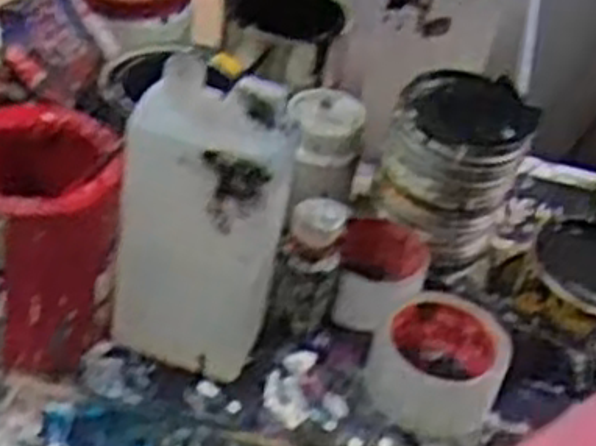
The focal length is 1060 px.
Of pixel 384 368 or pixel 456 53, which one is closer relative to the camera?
pixel 384 368

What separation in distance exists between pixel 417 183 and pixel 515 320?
0.435 ft

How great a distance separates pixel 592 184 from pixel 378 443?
0.432 metres

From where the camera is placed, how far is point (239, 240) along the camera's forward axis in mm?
655

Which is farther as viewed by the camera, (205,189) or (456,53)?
(456,53)

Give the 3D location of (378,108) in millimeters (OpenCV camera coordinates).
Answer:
(68, -97, 892)

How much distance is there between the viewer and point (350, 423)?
2.368 feet

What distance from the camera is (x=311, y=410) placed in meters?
0.726

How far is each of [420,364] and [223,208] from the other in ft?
0.628

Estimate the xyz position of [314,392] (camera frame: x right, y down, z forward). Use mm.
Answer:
(11, 118, 737)

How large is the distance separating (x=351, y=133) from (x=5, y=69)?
265 mm

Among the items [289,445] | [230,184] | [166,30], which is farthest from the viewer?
[166,30]

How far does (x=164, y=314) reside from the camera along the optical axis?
2.324ft

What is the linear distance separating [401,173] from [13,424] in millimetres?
330

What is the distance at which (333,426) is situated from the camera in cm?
72.0

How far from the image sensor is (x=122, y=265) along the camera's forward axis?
690 millimetres

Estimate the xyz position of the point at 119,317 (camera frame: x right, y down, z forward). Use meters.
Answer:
(-0.122, 0.065, 0.725)

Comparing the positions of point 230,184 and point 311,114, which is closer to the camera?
point 230,184

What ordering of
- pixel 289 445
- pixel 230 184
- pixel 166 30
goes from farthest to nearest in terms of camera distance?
pixel 166 30, pixel 289 445, pixel 230 184

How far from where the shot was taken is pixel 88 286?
705 mm

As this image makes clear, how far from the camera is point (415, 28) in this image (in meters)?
0.863

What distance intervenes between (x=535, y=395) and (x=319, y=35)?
32.2 cm

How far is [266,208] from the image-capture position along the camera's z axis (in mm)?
636
